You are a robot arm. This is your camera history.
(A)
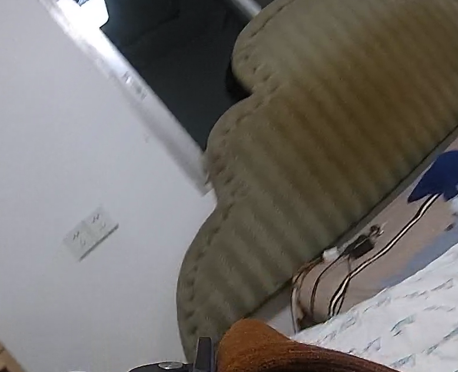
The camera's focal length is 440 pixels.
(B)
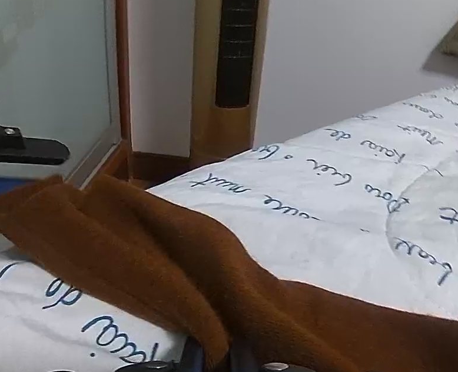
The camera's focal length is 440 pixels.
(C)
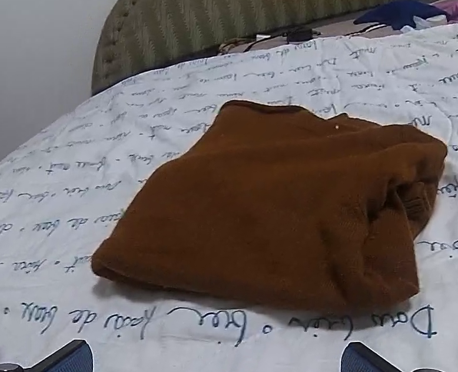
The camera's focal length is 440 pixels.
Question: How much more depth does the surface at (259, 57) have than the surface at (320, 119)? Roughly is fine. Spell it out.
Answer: One foot

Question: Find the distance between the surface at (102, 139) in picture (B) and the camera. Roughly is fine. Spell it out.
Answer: Three feet

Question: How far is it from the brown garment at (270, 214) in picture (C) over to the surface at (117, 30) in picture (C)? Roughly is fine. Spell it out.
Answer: Four feet

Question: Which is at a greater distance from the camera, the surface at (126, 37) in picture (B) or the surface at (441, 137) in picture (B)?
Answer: The surface at (126, 37) in picture (B)

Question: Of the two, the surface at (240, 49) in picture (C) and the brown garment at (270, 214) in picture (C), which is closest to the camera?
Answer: The brown garment at (270, 214) in picture (C)

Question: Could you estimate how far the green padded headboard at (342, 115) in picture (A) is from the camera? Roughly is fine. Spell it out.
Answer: Five feet

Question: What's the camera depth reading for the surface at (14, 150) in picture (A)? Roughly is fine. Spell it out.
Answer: Four feet

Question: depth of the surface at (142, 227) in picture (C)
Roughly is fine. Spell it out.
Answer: One foot

